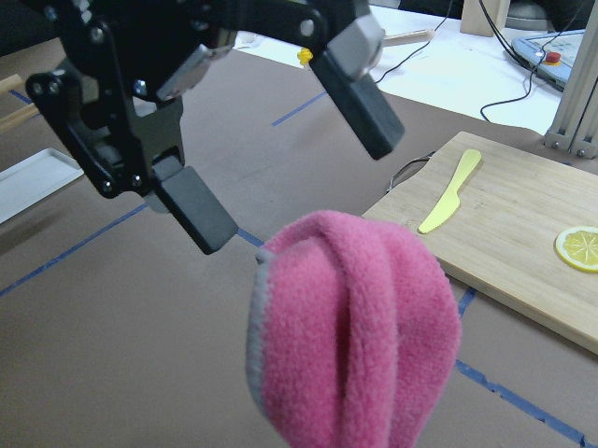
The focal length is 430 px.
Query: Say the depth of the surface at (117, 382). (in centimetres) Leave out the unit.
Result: 39.2
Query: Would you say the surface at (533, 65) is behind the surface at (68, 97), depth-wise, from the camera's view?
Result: yes
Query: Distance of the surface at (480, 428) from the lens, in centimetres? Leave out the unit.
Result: 33.6
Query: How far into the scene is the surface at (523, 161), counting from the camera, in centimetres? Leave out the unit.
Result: 55.6
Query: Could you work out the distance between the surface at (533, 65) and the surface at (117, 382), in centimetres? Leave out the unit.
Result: 104.0
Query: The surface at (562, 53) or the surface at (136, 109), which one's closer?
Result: surface at (136, 109)
